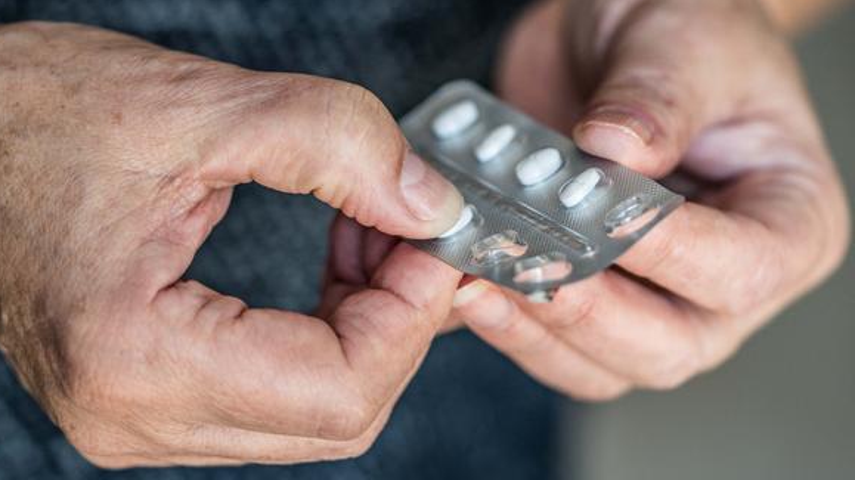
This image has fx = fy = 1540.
Along the camera's viewing axis, the blister pack of pills at (x=527, y=194) is 0.384 meters out.
The surface at (x=278, y=154) appears at a camera distance of 0.335 meters.
In camera coordinates, the surface at (x=781, y=107) has a depth of 0.438 meters.
From the viewpoint of this photo, the surface at (x=231, y=369) is 0.328 meters away.
The surface at (x=374, y=27) sits 0.447 meters from the camera.
